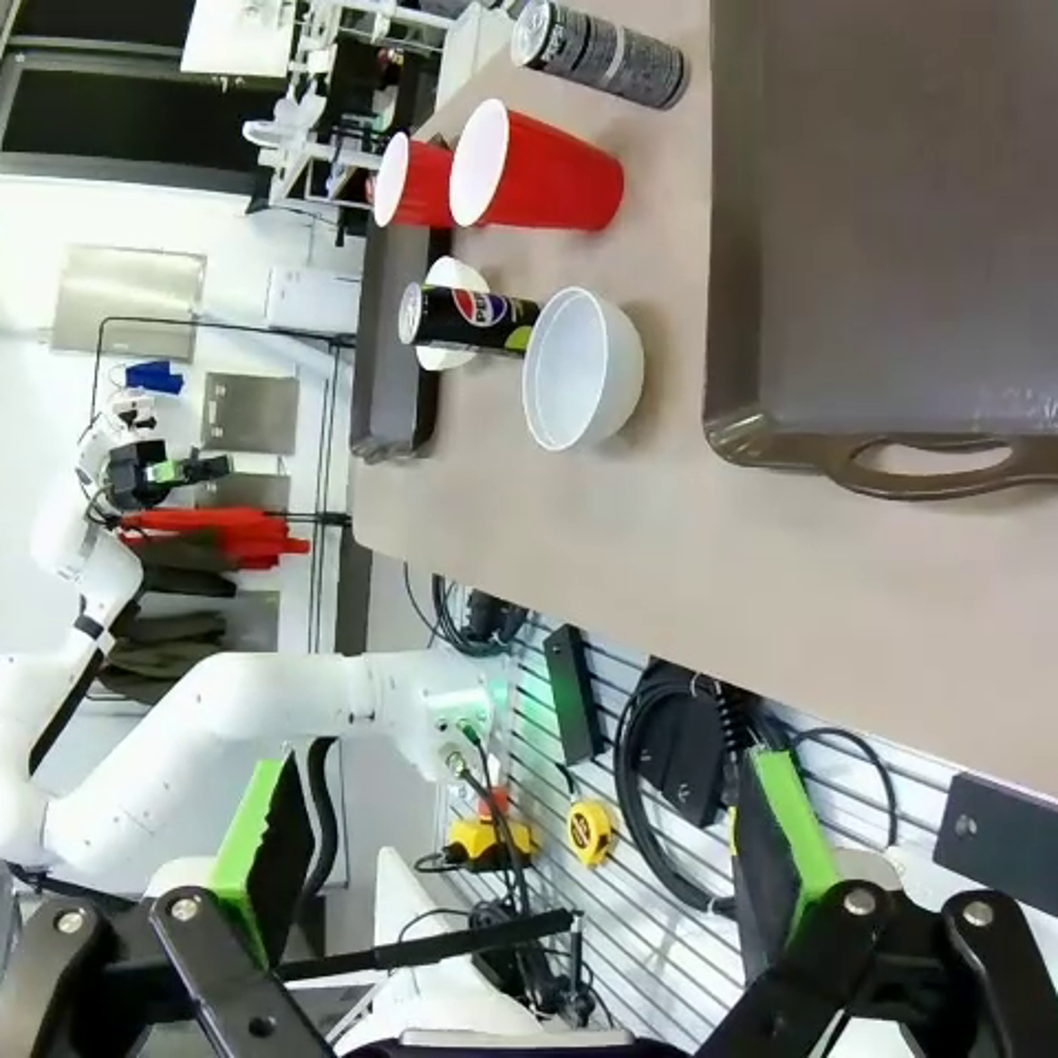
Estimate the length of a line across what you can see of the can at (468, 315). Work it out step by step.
Actual span ≈ 4.5 cm
Endpoints: (465, 346), (472, 291)
Apparent span = √((472 - 465)² + (346 - 291)²) = 55 px
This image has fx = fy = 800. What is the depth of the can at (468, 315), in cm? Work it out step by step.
Distance from the camera = focal length × actual span / apparent span = 800 × 4.5 / 55 = 65.5 cm
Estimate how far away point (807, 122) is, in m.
0.379
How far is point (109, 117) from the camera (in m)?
3.272
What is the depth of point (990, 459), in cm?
29.2
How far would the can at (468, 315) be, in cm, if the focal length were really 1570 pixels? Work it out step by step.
Distance from the camera = focal length × actual span / apparent span = 1570 × 4.5 / 55 = 128.5 cm
